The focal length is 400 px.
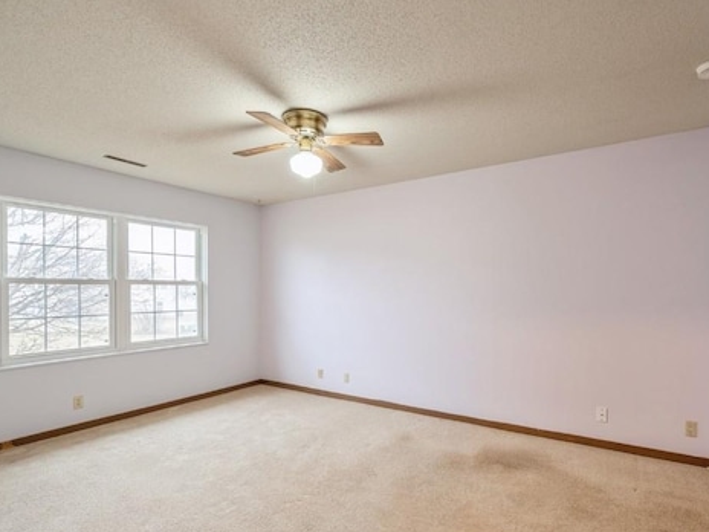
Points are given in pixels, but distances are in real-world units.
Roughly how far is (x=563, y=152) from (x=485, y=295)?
1411mm

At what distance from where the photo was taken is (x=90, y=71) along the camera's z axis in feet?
7.52

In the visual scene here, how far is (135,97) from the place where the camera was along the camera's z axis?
257cm

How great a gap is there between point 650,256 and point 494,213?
130 centimetres

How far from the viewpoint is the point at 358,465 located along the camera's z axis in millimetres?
2848

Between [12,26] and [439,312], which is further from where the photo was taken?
[439,312]

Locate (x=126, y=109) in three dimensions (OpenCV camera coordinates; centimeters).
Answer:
(-145, -100, 274)

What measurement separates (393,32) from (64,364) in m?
3.92

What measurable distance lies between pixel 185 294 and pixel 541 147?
411 cm

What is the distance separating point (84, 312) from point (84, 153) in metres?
1.50

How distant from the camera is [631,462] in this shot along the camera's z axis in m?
2.74

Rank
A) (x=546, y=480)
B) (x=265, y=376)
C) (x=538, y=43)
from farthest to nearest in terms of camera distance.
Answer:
(x=265, y=376)
(x=546, y=480)
(x=538, y=43)

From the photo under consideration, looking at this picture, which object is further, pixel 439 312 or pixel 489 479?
pixel 439 312

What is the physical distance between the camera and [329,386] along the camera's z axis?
480cm

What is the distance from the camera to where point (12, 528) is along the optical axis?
220 cm

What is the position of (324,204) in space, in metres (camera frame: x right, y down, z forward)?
(-0.34, -0.75, 5.01)

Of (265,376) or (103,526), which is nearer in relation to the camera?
(103,526)

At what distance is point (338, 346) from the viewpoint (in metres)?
4.76

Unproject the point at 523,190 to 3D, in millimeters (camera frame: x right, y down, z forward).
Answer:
(1542, -675, 3554)

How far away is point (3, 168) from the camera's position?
11.6 ft

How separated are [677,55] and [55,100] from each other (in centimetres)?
350

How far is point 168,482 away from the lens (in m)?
2.68

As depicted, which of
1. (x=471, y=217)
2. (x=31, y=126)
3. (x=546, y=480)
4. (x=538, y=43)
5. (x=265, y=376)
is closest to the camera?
(x=538, y=43)
